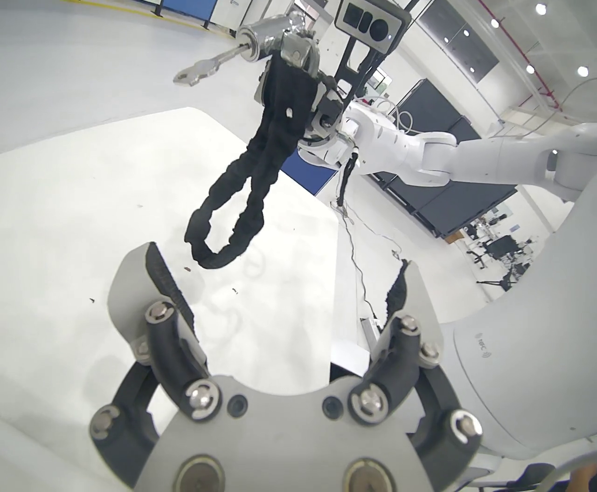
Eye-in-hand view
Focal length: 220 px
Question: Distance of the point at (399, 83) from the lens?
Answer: About 475.0 centimeters

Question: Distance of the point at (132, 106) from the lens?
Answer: About 146.5 centimeters

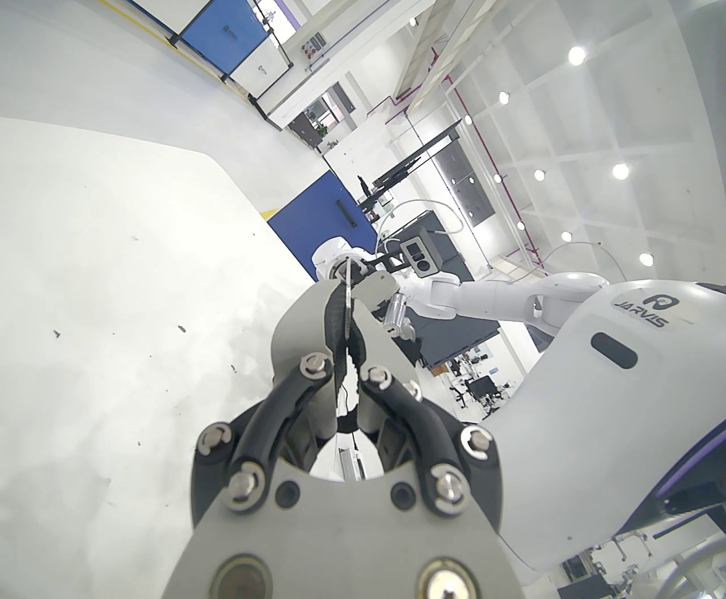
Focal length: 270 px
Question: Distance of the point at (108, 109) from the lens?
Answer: About 140.5 centimeters

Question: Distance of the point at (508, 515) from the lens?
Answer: About 34.0 centimeters

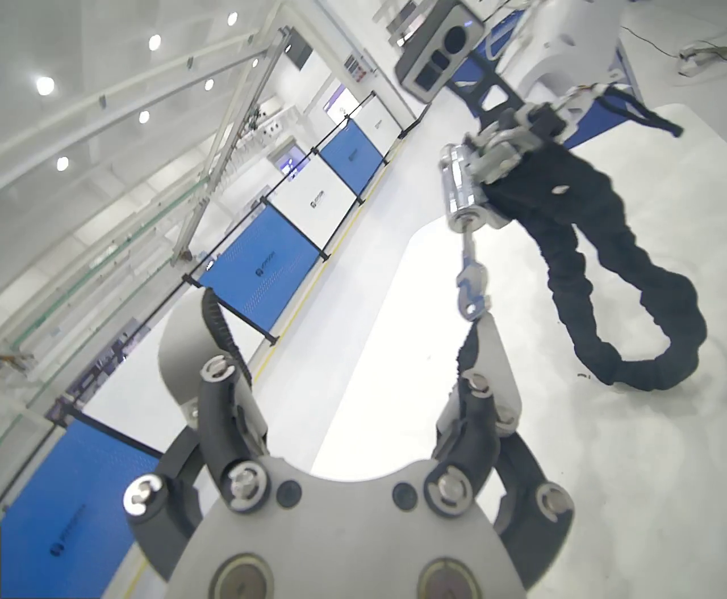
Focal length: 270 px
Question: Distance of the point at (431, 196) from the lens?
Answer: About 258.8 centimeters

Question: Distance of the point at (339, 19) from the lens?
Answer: About 406.8 centimeters

